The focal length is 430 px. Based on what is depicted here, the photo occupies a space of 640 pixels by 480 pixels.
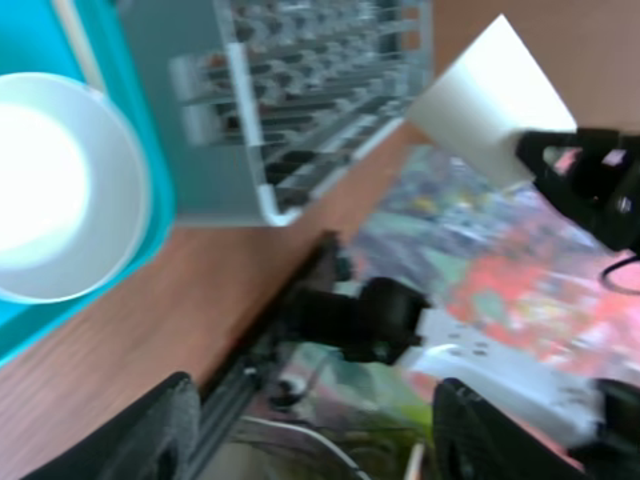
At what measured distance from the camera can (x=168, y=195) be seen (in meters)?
0.34

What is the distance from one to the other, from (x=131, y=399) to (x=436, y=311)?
29.8cm

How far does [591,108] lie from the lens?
0.75 meters

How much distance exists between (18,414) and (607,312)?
105.1 cm

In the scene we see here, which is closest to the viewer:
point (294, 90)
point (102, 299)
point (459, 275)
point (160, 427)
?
point (160, 427)

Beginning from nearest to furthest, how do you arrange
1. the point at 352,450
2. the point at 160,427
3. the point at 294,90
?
the point at 160,427
the point at 294,90
the point at 352,450

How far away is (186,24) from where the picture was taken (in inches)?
10.64

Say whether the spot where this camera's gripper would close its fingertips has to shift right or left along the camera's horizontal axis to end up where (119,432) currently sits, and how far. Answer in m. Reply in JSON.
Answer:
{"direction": "left", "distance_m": 0.029}

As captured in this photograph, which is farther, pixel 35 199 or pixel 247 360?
pixel 247 360

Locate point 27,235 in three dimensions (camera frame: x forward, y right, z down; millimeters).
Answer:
(257, -176, -3)

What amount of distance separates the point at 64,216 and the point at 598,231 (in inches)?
12.51

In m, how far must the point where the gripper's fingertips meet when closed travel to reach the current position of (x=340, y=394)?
1.45

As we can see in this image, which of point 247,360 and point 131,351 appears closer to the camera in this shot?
point 131,351

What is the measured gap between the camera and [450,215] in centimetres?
97.6

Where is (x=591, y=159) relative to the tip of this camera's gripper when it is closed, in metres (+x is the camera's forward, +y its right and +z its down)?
(0.151, 0.156, -0.080)

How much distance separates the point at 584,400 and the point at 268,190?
37.2 centimetres

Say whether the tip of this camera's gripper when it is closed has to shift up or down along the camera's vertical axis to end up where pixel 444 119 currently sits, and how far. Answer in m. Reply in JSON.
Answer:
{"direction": "up", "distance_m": 0.100}

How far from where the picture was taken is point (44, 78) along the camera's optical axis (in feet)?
0.74

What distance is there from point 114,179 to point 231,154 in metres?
0.08

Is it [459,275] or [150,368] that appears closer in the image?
[150,368]

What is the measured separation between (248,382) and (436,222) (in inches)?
26.51

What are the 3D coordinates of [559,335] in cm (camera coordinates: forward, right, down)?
(100.9, 55.8, 22.3)

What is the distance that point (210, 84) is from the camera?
11.26 inches

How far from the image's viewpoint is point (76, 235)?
281 millimetres

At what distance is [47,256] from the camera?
0.26 meters

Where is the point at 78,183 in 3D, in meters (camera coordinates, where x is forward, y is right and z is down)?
(0.282, -0.159, -0.037)

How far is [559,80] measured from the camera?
2.443 feet
